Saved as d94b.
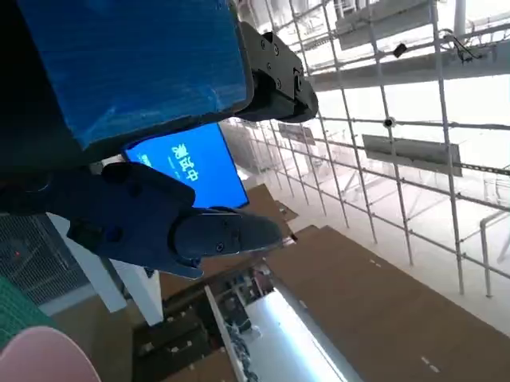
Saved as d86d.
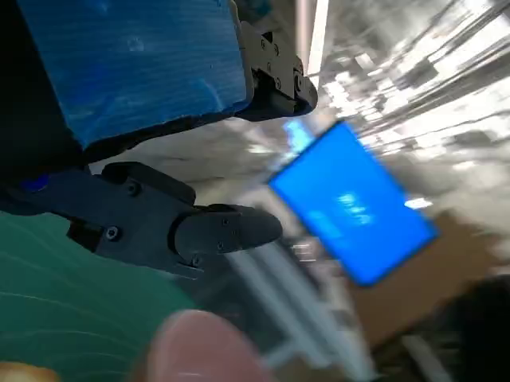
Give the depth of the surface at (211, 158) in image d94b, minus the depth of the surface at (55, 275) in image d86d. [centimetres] 89cm
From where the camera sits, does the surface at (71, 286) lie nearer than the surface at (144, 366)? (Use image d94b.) yep
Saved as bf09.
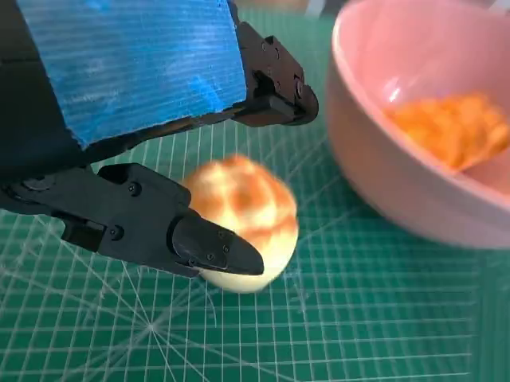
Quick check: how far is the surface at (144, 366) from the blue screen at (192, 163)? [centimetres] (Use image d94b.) 218cm
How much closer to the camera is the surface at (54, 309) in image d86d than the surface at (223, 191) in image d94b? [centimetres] 97cm
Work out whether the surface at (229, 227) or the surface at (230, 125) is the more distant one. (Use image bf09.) the surface at (230, 125)
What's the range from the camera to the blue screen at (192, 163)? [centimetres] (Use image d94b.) 118cm
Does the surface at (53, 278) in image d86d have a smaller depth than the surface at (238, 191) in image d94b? yep
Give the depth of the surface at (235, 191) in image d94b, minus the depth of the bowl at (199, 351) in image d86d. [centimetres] 95cm
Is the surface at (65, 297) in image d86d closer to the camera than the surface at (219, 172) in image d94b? yep
